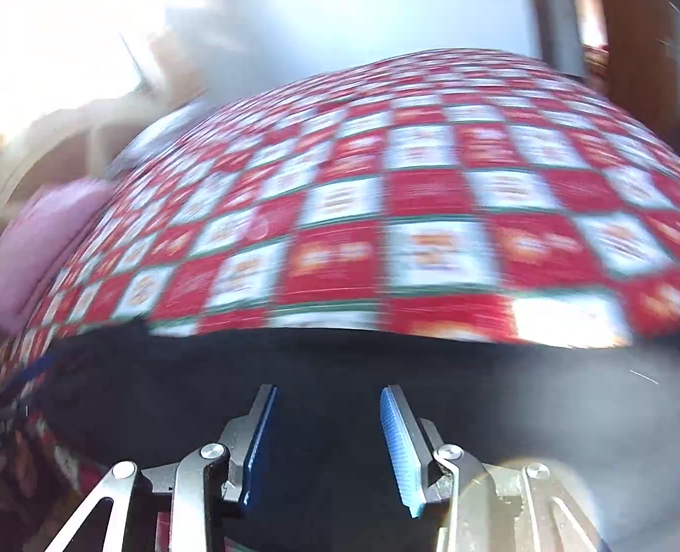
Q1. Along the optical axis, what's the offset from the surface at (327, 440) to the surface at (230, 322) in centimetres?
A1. 10

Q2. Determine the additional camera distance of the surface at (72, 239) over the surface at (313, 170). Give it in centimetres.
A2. 22

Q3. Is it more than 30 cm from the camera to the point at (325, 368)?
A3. no

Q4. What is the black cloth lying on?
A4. The black cloth is lying on the red and white checkered cover.

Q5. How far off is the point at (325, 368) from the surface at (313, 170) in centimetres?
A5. 33

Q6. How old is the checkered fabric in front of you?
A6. I can't tell the fabric's age from a photo.

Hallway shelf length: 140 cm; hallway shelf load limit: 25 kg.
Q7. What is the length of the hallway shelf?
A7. The hallway shelf is 140 cm long.

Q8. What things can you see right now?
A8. A checkered cover, black cloth, a pink cushion-like item and gripper fingers.

